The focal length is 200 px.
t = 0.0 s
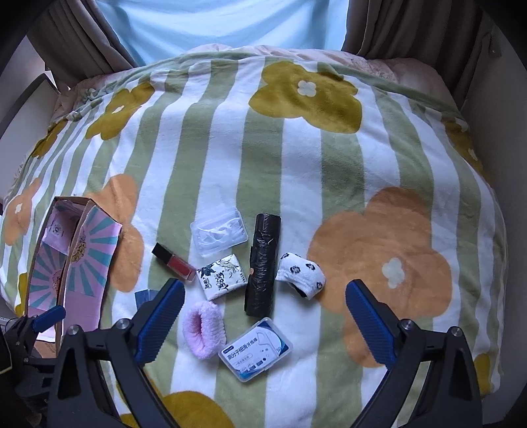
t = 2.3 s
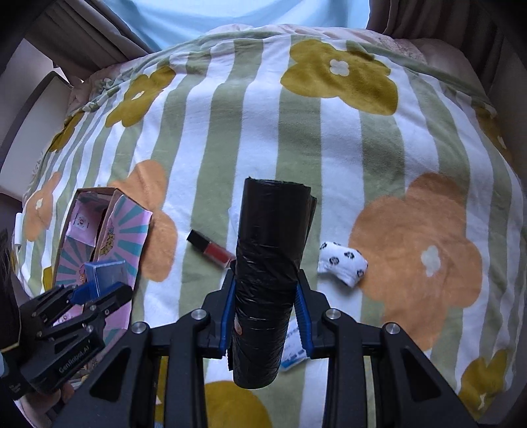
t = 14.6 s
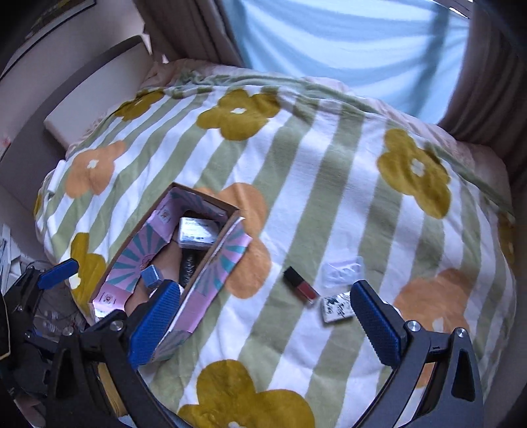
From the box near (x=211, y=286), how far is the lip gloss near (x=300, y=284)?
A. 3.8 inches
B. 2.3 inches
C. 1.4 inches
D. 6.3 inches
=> D
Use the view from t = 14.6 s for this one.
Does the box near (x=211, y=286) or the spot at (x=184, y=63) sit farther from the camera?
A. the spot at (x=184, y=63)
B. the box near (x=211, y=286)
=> A
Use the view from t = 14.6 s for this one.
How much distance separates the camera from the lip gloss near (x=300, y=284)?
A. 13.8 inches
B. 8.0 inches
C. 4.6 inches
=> A
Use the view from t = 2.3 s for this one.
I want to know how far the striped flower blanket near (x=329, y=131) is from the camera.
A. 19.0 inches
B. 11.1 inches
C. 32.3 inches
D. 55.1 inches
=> B
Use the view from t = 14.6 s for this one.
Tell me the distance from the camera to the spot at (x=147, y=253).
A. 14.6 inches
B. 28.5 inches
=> A
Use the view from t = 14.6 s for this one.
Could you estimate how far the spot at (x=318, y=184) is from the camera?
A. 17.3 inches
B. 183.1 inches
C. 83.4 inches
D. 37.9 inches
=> A
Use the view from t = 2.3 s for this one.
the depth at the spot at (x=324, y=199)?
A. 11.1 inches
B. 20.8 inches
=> A
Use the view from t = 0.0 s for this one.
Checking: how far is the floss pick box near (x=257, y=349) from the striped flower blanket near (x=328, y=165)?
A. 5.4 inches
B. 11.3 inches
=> B
